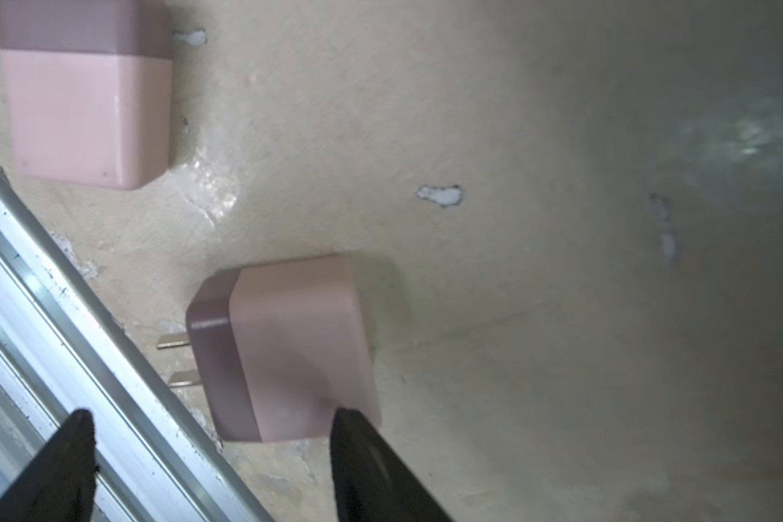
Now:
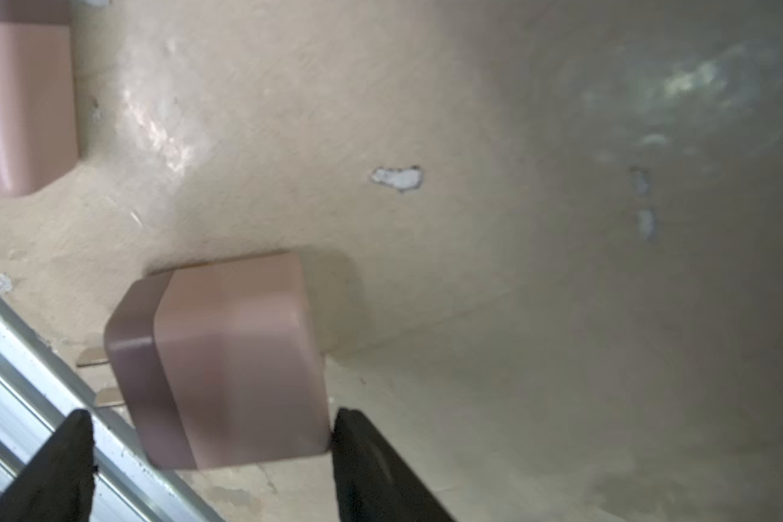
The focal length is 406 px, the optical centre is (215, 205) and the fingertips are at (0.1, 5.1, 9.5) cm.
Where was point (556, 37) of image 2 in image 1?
[584, 82]
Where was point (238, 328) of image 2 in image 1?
[301, 313]
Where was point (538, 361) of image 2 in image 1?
[569, 371]
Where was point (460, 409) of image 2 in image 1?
[495, 412]
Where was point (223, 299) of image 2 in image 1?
[288, 291]
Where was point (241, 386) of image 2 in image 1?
[299, 365]
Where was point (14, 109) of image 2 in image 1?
[133, 121]
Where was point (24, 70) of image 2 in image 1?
[143, 93]
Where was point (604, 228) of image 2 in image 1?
[629, 249]
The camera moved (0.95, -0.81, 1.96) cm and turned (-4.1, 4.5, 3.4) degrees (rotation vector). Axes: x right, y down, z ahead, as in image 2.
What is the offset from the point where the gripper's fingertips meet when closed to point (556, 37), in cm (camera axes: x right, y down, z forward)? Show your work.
Match in image 1: (584, 82)
Lens distortion: small
Without the rotation = (584, 82) rotated by (4.1, -4.5, -3.4) degrees = (530, 38)
Parallax in x = 530 - 556 = -26 px
Pixels from centre = 530 - 215 = 315 px
Depth = (focal length × move right - pixels from centre × move ahead) / parallax = (406 × 0.95 - 315 × 1.96) / (-26) = (385.7 - 617.4) / (-26) = -231.7 / (-26) = 8.9 cm
Right of the camera ≈ 7.5 cm
Down from the camera ≈ -3.4 cm
Offset = (right, down, depth) - fingertips = (7.5, -3.4, 8.9) - (0.1, 5.1, 9.5) = (7.4, -8.5, -0.6) cm
Between the fingers? no
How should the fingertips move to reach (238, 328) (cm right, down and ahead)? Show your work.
Match in image 1: (301, 313)
Lens distortion: small
Without the rotation = (301, 313) rotated by (4.1, -4.5, -3.4) degrees = (272, 277)
Parallax in y = 277 - 328 = -51 px
Pixels from centre = 277 - 205 = 72 px
Depth = (focal length × move down - pixels from centre × move ahead) / parallax = (406 × (-0.81) - 72 × 1.96) / (-51) = (-328.86 - 141.12) / (-51) = -469.98 / (-51) = 9.2 cm
Right of the camera ≈ 0.5 cm
Down from the camera ≈ 2.6 cm
Offset = (right, down, depth) - fingertips = (0.5, 2.6, 9.2) - (0.1, 5.1, 9.5) = (0.4, -2.5, -0.3) cm
Between the fingers? no
